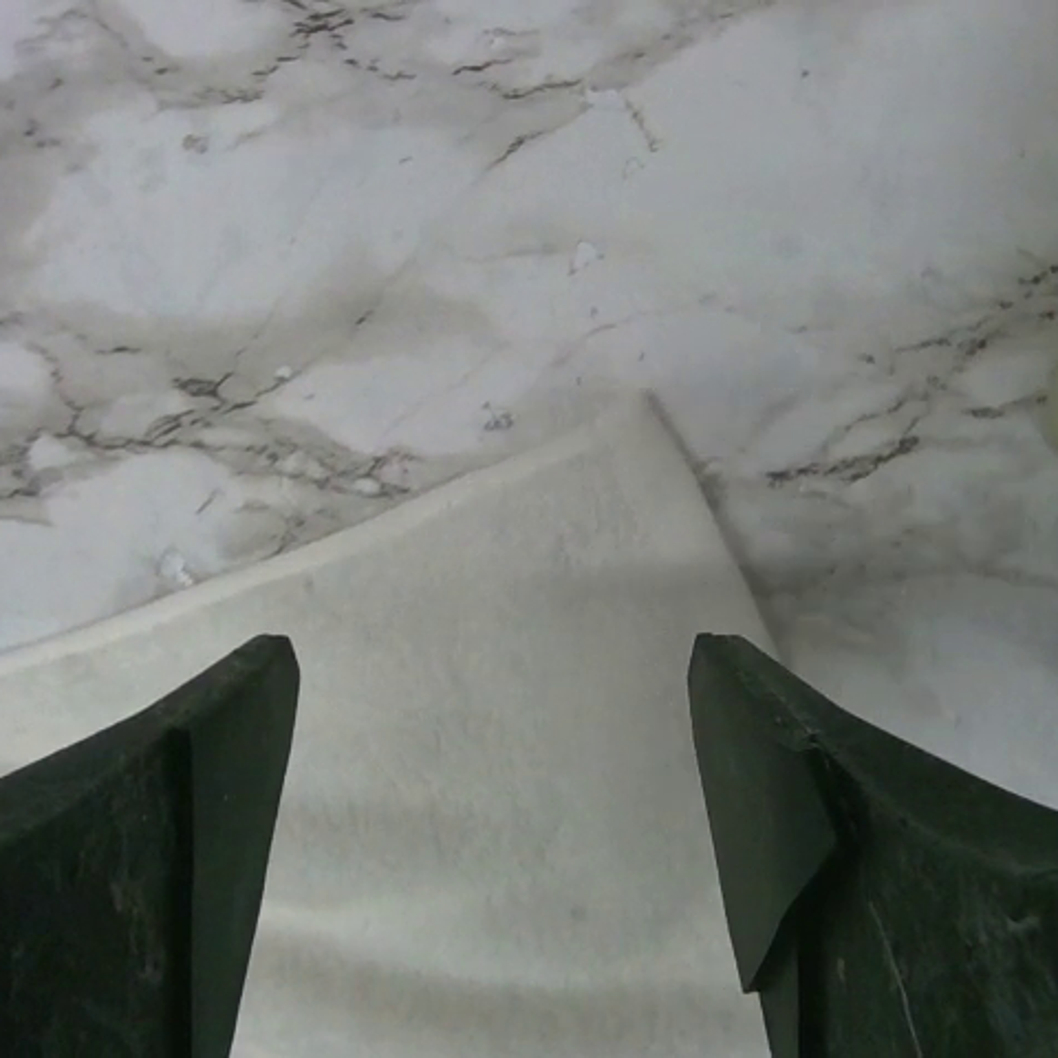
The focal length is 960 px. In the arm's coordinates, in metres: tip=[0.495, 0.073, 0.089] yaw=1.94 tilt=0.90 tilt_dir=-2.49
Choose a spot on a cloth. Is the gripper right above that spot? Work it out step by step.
Cloth: pixel (494, 920)
Spot straight below the gripper: (606, 608)
Gap right in the image ≈ -0.028 m
Gap up in the image ≈ -0.076 m
Image right, in the arm's axes = (cos(yaw), sin(yaw)) = (cos(1.94), sin(1.94)) = (-0.361, 0.933)
Image up, in the arm's axes = (-sin(yaw), cos(yaw)) = (-0.933, -0.361)
Move = gap right · image right + gap up · image up = -0.028 · (-0.361, 0.933) + (-0.076) · (-0.933, -0.361) = (0.081, 0.001) m
Target = tip + move = (0.495, 0.073) + (0.081, 0.001) = (0.576, 0.074) m
Distance to move = √(0.081² + 0.001²) = 0.081 m
Lined up (within 0.02 m)? 0.081 ≥ 0.02, so no
